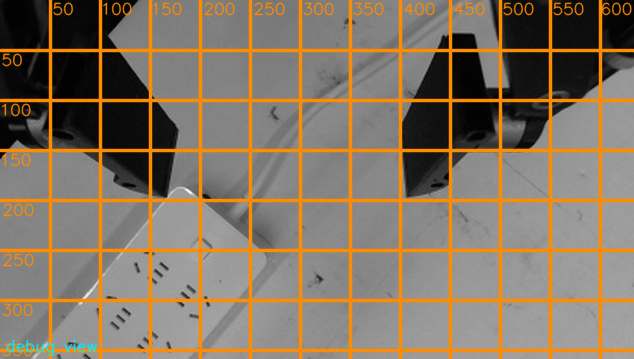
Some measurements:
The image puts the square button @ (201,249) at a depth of 23 cm.
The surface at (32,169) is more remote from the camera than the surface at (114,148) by 17 cm.
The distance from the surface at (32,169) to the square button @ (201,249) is 16 cm.
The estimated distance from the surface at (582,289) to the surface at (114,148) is 33 cm.
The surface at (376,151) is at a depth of 26 cm.
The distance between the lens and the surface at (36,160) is 26 cm.
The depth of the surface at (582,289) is 26 cm.
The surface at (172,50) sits 25 cm from the camera.
